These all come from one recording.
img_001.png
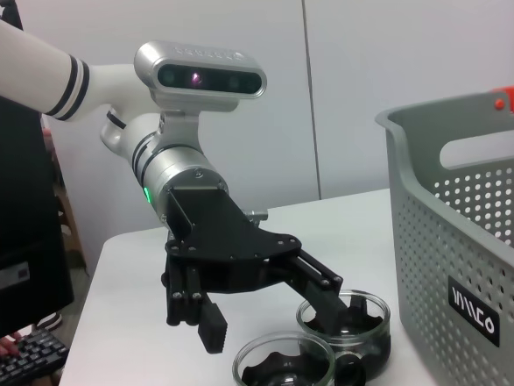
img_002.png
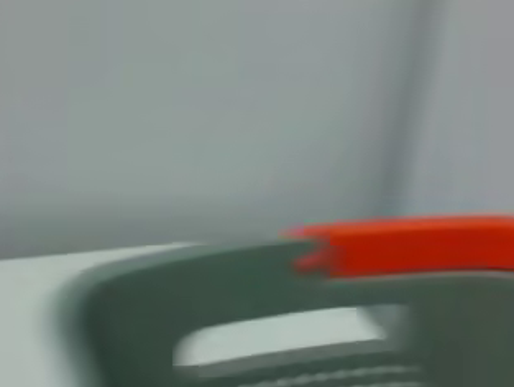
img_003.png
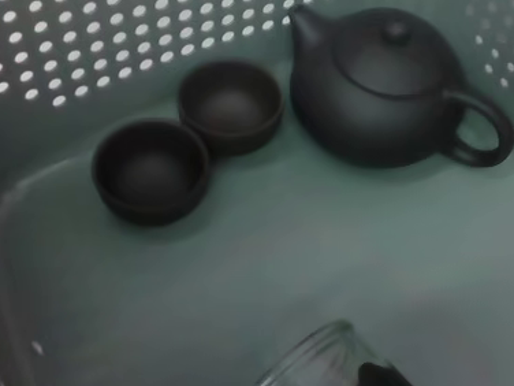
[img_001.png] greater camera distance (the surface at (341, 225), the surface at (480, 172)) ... The surface at (341, 225).
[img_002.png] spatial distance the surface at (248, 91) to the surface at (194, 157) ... 66 millimeters.
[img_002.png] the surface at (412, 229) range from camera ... 444 millimeters.
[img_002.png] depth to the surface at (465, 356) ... 483 millimeters.
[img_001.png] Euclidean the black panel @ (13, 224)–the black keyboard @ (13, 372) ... 242 millimeters.
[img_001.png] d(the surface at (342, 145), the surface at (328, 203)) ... 95 millimeters.
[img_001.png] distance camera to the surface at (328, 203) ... 810 millimeters.
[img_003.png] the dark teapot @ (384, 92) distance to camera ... 353 millimeters.
